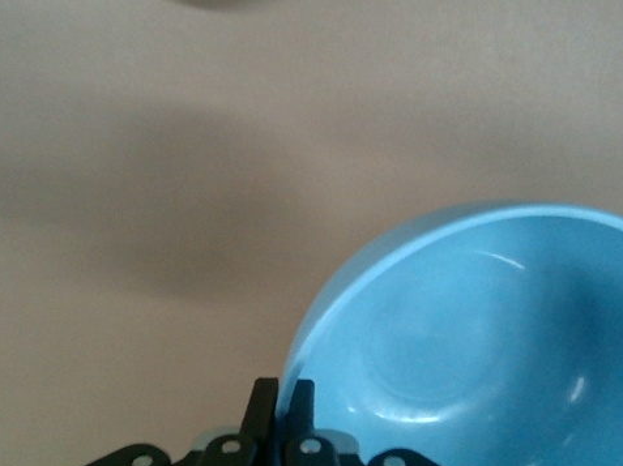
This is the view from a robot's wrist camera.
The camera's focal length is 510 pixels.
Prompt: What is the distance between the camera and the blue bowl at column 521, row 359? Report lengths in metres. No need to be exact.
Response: 0.19m

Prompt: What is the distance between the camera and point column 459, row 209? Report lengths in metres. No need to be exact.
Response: 0.14m

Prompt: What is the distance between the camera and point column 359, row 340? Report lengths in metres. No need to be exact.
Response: 0.18m

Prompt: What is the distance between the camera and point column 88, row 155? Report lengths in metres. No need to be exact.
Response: 0.34m

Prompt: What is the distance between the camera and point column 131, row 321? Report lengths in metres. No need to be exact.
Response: 0.39m

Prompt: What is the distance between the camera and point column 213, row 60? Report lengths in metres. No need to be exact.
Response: 0.33m

